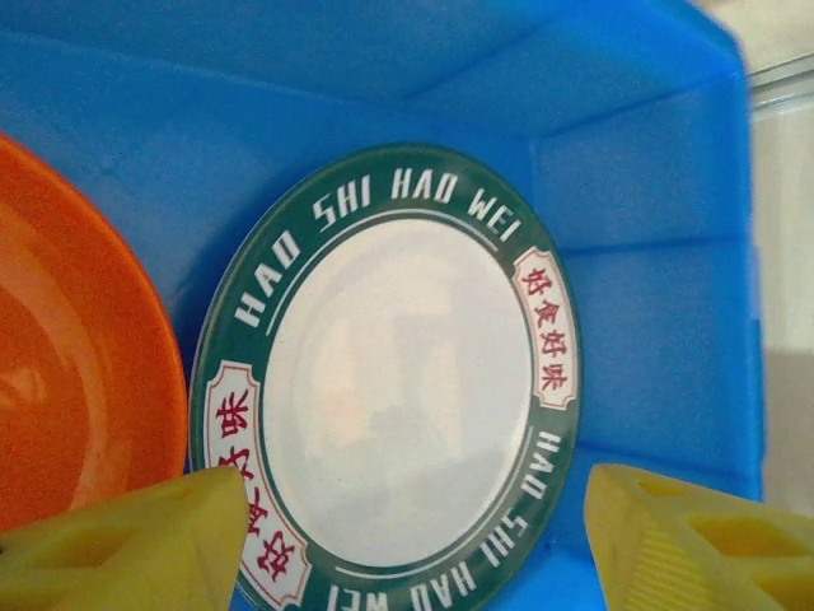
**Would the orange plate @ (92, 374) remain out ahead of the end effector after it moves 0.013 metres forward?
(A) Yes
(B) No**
A

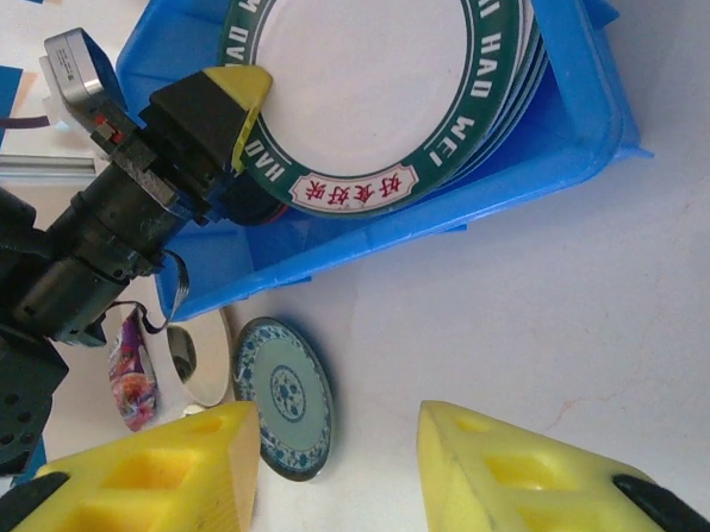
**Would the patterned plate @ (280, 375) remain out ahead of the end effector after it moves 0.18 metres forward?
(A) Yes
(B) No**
A

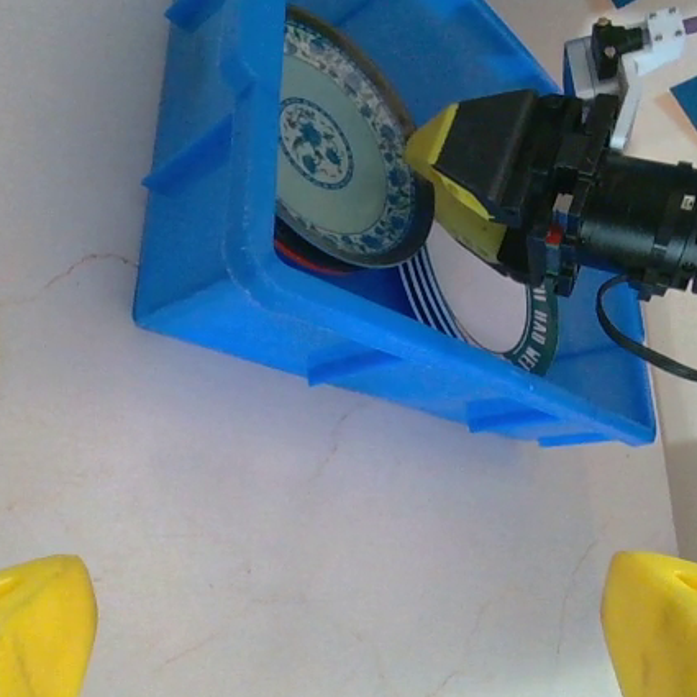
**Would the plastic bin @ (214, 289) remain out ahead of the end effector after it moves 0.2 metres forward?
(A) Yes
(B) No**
B

